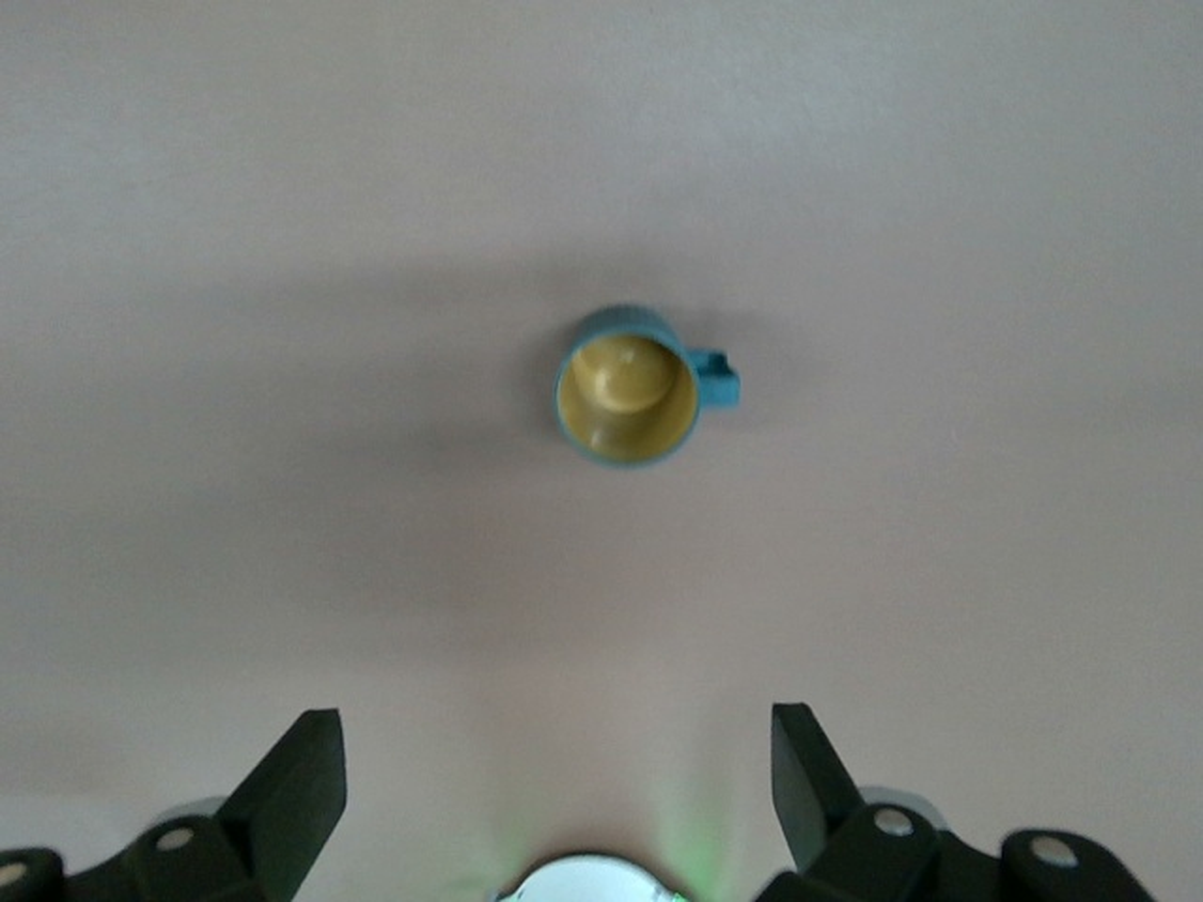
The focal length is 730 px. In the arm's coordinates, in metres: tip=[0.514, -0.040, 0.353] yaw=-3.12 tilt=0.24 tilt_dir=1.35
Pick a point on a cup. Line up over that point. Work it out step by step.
Cup: at (632, 389)
Where the gripper would land: (613, 367)
Offset right in the image ≈ 0.013 m
Offset up in the image ≈ -0.016 m
Image right, in the arm's axes = (cos(yaw), sin(yaw)) = (cos(-3.12), sin(-3.12)) = (-1.000, -0.022)
Image up, in the arm's axes = (-sin(yaw), cos(yaw)) = (0.022, -1.000)
Move = offset right · image right + offset up · image up = 0.013 · (-1.000, -0.022) + (-0.016) · (0.022, -1.000) = (-0.013, 0.016) m
Target = tip + move = (0.514, -0.040) + (-0.013, 0.016) = (0.501, -0.024) m
Length of the move = √((-0.013)² + 0.016²) = 0.021 m
Lined up to begin with (within 0.02 m)? 0.021 ≥ 0.02, so no
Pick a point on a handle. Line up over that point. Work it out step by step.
Handle: at (717, 376)
Where the gripper would land: (613, 367)
Offset right in the image ≈ 0.065 m
Offset up in the image ≈ 0.004 m
Image right, in the arm's axes = (cos(yaw), sin(yaw)) = (cos(-3.12), sin(-3.12)) = (-1.000, -0.022)
Image up, in the arm's axes = (-sin(yaw), cos(yaw)) = (0.022, -1.000)
Move = offset right · image right + offset up · image up = 0.065 · (-1.000, -0.022) + 0.004 · (0.022, -1.000) = (-0.065, -0.005) m
Target = tip + move = (0.514, -0.040) + (-0.065, -0.005) = (0.449, -0.045) m
Length of the move = √((-0.065)² + (-0.005)²) = 0.065 m
Lined up to begin with (within 0.02 m)? 0.065 ≥ 0.02, so no
